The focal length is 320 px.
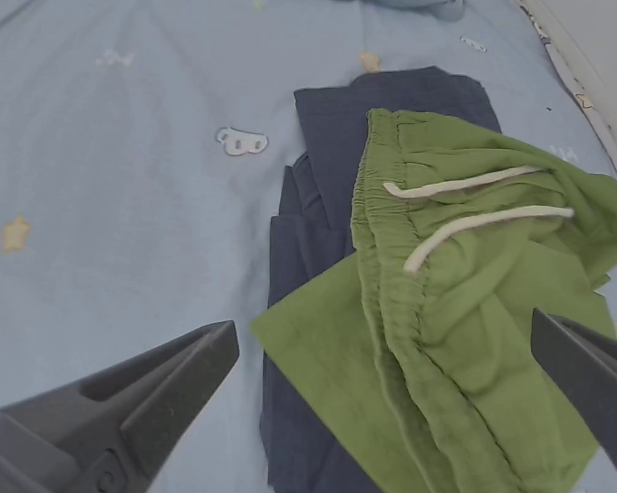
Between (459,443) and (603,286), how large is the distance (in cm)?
27.7

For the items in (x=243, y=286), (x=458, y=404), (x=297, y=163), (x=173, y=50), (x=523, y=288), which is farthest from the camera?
(x=173, y=50)

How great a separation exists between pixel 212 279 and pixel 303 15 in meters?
0.40

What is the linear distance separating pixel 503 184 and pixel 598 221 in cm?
12.0

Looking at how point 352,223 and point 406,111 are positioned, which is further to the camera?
point 406,111

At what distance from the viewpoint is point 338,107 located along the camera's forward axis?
0.31 meters

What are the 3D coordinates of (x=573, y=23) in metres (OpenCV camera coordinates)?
(0.546, -0.444, 0.400)

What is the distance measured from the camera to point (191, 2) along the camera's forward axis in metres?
0.40

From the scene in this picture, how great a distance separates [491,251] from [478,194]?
0.145 feet

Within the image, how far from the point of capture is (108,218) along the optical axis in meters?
0.26

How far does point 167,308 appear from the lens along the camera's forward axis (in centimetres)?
24.1

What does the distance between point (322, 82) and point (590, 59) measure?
541 millimetres

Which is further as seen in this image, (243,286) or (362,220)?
(243,286)

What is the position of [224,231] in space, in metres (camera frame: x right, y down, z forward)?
(-0.069, -0.011, 0.267)

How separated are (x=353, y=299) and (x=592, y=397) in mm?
176

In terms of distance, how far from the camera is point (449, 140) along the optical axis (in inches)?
10.29

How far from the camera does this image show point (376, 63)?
1.180 feet

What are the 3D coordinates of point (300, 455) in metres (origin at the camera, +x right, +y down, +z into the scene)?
(-0.010, 0.138, 0.202)

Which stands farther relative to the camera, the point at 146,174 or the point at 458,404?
the point at 146,174

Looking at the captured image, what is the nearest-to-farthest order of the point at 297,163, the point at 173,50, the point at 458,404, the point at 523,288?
the point at 458,404, the point at 523,288, the point at 297,163, the point at 173,50

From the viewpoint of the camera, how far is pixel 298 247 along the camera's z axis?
26.2cm

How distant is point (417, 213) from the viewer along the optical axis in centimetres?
20.8

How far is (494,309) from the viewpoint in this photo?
179mm
